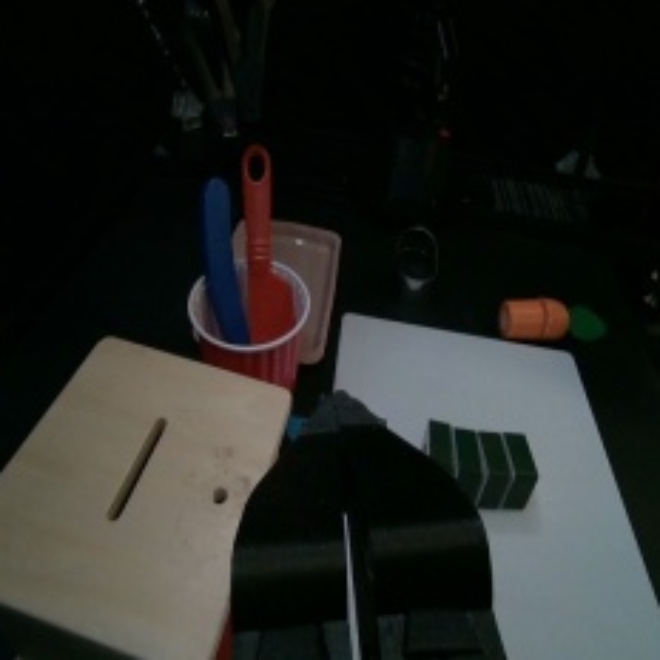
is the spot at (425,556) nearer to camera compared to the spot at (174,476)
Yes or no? yes
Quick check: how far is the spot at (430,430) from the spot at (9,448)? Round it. roughly 41 cm
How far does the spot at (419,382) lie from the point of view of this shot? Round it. roughly 52 cm
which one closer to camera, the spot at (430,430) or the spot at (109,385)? the spot at (109,385)
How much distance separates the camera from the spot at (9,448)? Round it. roughly 42 cm
